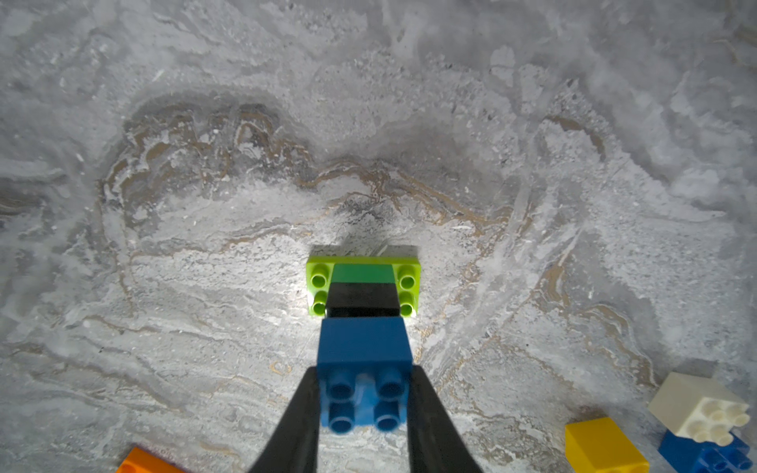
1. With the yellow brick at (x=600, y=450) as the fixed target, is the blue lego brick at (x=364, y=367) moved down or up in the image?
down
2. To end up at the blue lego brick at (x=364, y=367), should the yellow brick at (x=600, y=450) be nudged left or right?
left
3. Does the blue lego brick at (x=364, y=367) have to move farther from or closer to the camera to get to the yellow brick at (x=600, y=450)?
farther
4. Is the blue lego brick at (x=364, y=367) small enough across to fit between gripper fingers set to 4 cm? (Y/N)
Y
